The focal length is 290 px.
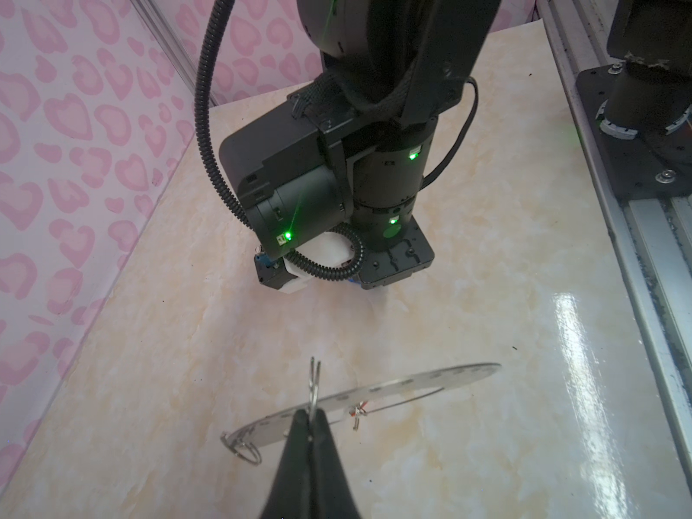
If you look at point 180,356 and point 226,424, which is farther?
point 180,356

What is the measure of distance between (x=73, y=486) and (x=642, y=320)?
2.082 ft

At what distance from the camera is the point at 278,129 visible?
0.476 feet

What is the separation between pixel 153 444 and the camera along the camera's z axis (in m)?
0.326

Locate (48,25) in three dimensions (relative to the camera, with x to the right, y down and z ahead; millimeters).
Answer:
(-494, -366, 419)

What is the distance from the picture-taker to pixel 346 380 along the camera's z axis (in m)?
0.314

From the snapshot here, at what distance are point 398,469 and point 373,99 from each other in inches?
10.96

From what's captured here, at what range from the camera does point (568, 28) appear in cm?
49.1

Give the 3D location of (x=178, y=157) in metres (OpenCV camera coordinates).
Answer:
(-0.414, -0.236, 0.667)

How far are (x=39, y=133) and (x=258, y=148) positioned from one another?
1.781ft

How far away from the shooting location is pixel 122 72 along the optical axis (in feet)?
1.762

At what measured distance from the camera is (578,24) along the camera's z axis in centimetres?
48.8

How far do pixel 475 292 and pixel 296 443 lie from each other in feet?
0.965

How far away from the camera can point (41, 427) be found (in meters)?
0.377

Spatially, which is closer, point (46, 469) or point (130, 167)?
point (46, 469)

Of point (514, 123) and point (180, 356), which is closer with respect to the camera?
point (180, 356)

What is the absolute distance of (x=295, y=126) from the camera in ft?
0.477

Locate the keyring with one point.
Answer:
[421,381]
